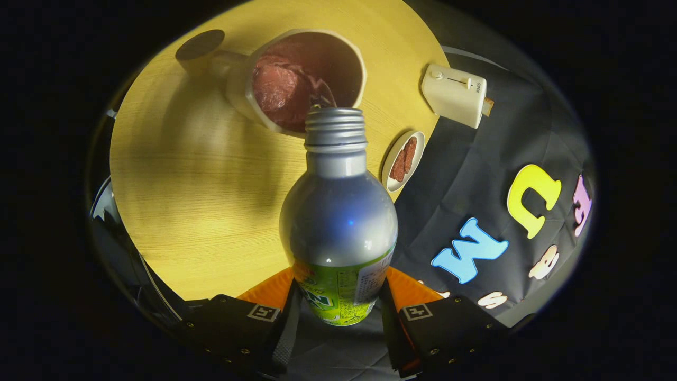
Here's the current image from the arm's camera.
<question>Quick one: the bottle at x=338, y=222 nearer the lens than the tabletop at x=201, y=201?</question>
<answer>Yes.</answer>
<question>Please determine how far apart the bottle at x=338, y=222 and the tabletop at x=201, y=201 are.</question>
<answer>0.212 meters.</answer>
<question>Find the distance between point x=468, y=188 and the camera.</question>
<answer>0.601 meters.</answer>
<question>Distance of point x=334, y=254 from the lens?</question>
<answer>0.071 meters.</answer>
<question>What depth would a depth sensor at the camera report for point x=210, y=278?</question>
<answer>0.233 meters.</answer>
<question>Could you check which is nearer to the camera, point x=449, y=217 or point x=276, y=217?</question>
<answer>Point x=276, y=217.</answer>
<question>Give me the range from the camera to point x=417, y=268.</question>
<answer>0.748 meters.</answer>
